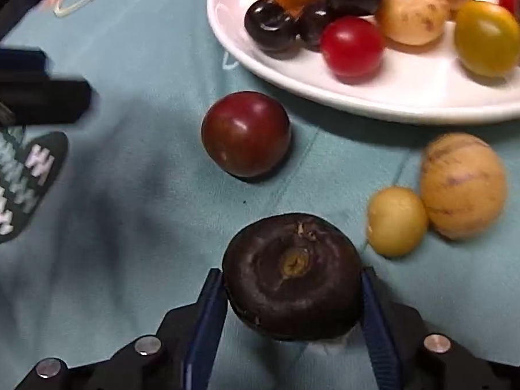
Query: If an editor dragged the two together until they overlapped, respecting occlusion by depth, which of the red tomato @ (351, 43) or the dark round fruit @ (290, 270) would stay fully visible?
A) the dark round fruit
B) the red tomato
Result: A) the dark round fruit
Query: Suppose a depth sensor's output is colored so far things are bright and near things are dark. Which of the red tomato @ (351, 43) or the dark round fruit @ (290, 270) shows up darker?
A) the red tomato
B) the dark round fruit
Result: B) the dark round fruit
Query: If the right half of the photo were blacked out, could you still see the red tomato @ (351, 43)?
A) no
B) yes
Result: A) no
